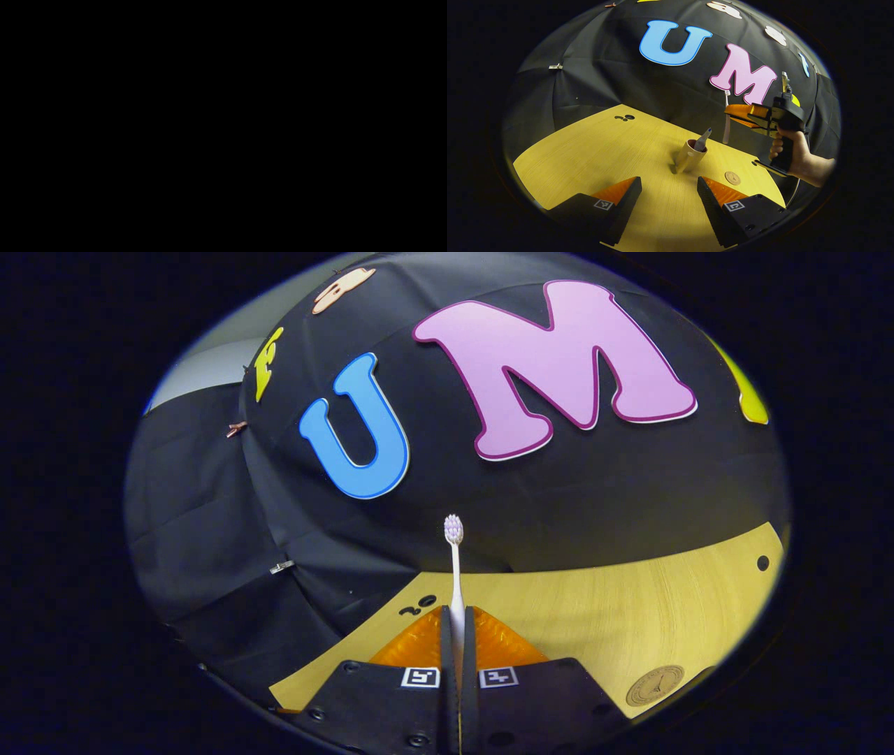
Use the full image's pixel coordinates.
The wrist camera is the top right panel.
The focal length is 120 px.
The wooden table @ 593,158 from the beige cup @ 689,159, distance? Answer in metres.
0.262 m
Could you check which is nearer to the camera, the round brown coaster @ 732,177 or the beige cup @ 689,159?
the beige cup
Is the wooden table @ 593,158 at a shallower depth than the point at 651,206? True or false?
false
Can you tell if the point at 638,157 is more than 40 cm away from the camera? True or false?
false
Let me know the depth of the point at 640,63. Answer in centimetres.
47.9 cm
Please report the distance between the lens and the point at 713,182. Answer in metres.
0.117 m
